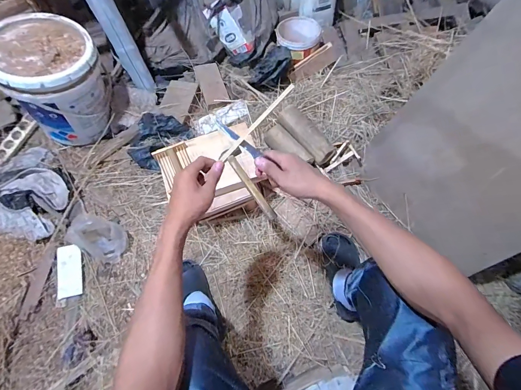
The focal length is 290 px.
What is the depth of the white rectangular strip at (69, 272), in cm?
91.3
